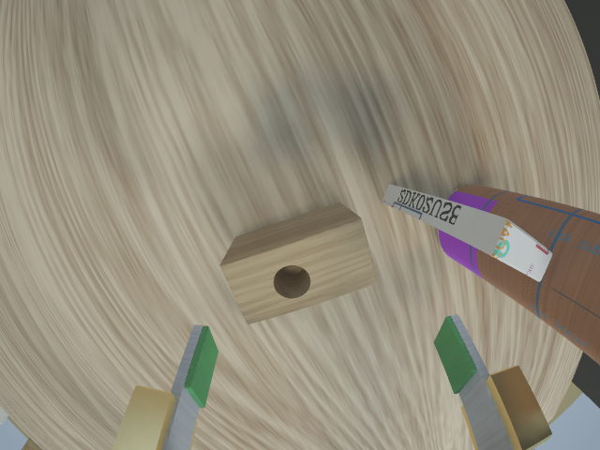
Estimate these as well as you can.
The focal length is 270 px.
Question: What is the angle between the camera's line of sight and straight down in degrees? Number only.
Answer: 14

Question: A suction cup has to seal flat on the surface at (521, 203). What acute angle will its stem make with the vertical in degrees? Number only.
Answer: 90

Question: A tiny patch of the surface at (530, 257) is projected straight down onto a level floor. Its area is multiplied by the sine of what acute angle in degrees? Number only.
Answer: 90

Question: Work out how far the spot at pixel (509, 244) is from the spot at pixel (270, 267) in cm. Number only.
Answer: 8.9

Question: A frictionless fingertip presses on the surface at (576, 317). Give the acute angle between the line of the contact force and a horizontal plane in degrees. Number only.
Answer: 0

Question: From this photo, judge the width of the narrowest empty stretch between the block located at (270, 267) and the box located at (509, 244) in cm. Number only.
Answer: 2.4

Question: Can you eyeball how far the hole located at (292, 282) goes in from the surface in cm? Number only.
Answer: 2.5

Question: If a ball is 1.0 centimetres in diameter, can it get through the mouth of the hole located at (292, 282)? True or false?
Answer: True.

